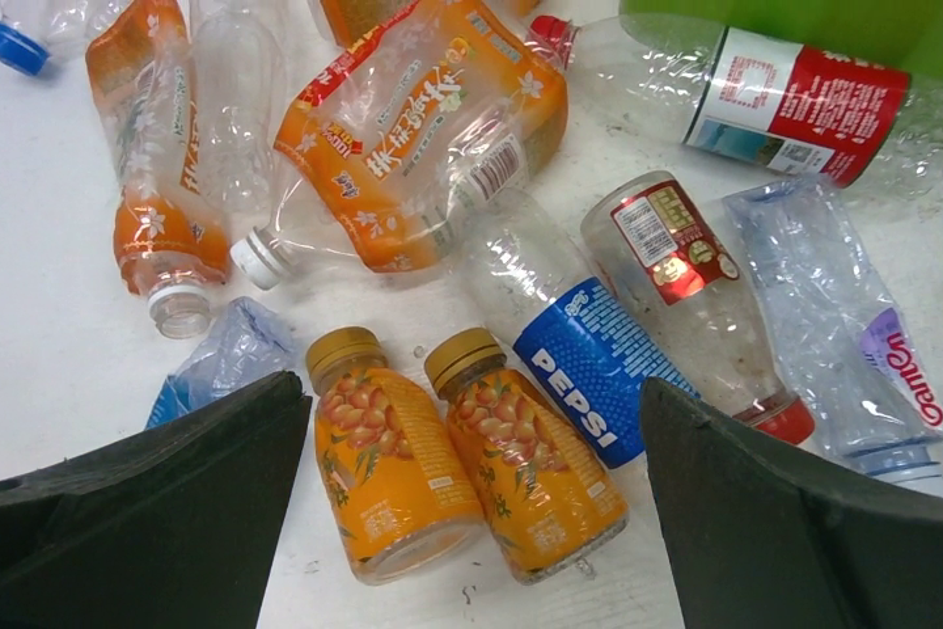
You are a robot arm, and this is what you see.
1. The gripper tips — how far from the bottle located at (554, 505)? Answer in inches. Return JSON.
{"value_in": 4.4}
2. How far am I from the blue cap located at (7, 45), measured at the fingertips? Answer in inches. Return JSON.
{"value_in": 16.2}
